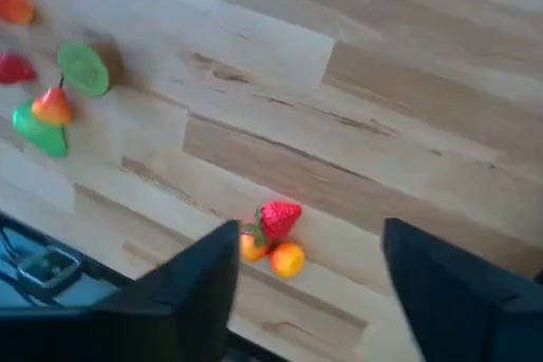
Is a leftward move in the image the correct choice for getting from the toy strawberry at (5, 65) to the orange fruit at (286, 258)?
No.
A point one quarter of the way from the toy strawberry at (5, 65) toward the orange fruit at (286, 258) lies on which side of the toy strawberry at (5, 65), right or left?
Right.
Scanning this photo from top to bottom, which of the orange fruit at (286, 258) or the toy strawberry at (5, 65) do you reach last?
The orange fruit.
